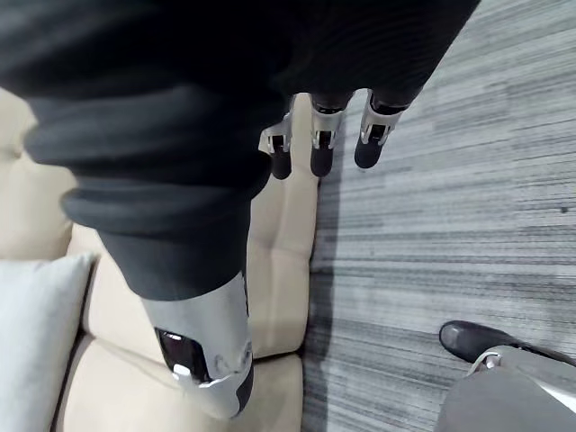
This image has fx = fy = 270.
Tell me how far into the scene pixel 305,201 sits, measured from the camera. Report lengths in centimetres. About 73.8 centimeters.
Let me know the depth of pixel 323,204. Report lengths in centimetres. About 76.0 centimeters.
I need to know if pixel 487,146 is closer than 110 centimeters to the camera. Yes.
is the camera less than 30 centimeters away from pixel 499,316 No.
